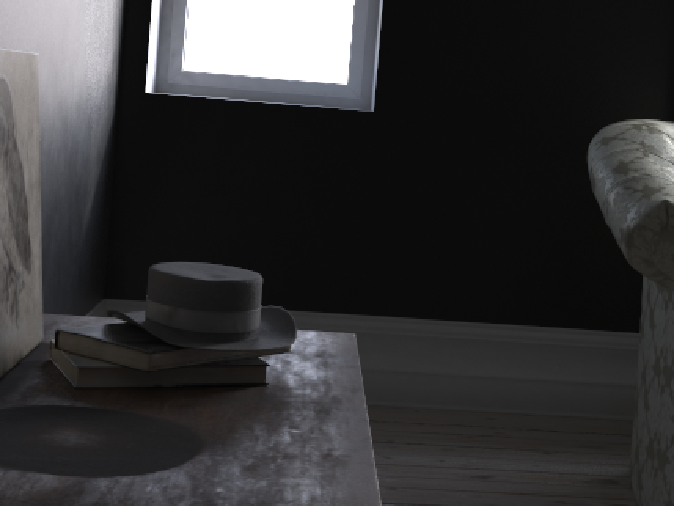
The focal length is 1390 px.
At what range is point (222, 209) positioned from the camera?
5161mm

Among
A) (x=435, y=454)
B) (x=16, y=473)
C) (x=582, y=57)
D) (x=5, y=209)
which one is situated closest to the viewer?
(x=16, y=473)

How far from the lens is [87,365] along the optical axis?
192cm

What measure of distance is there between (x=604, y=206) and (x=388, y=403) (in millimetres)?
1683

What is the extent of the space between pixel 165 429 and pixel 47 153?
7.45 ft

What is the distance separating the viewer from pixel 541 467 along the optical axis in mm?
4471

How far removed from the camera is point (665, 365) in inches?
150

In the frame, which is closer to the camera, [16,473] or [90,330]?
[16,473]

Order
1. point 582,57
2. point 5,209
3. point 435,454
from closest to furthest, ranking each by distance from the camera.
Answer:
1. point 5,209
2. point 435,454
3. point 582,57

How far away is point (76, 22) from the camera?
4.11m

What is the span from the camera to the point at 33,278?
7.00 feet

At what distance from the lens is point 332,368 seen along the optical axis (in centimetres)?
216

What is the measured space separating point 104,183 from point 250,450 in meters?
3.41

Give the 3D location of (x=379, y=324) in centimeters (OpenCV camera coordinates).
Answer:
(16, 26, 521)

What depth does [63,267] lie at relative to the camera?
4283 mm

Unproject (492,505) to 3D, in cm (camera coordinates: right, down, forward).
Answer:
(45, 72, 402)

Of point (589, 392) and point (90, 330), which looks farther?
point (589, 392)

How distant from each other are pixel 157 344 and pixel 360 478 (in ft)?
1.61

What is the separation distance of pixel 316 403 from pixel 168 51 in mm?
3661

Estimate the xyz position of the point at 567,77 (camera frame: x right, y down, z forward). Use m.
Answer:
(0.86, -0.65, 5.12)

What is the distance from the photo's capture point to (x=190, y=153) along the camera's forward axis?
5.14 metres

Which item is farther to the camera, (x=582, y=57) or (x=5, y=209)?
(x=582, y=57)

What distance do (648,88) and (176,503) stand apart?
4.03m
